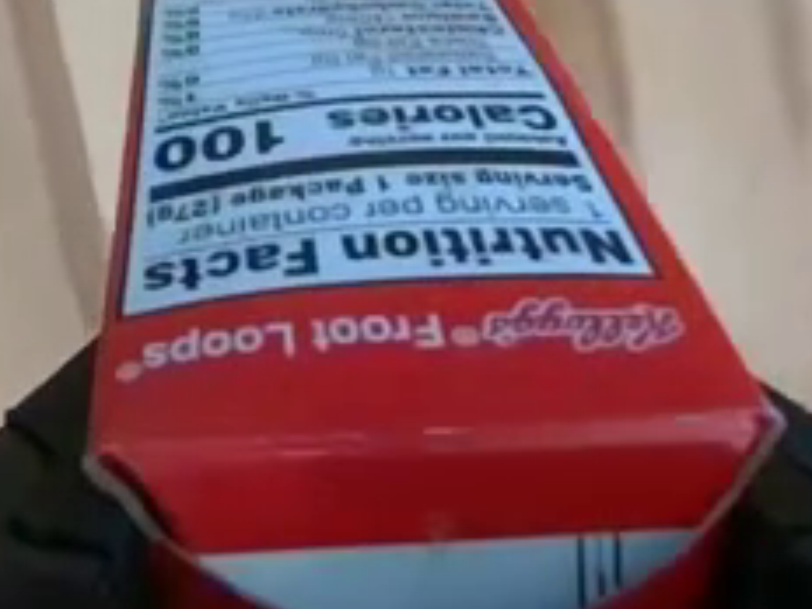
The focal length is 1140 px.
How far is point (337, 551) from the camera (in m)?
0.065
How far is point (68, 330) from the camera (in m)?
0.300
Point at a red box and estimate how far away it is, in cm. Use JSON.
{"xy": [439, 425], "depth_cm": 6.4}
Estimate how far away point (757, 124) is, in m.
0.254
